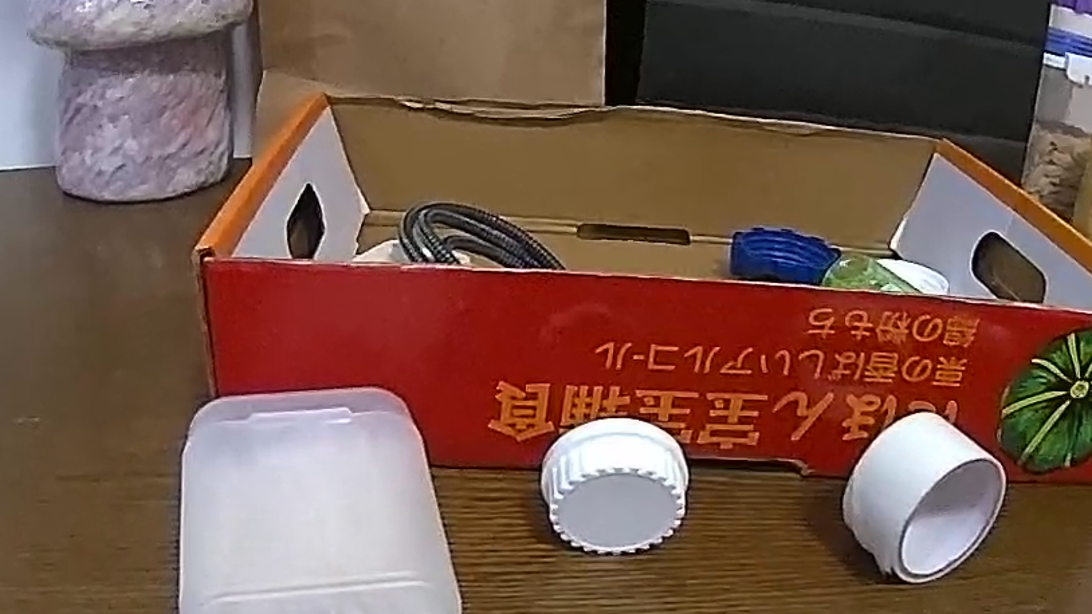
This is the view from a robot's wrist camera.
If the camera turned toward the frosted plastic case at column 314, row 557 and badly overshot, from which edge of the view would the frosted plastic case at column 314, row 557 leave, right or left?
right

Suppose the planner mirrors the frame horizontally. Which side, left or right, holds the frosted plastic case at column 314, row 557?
right

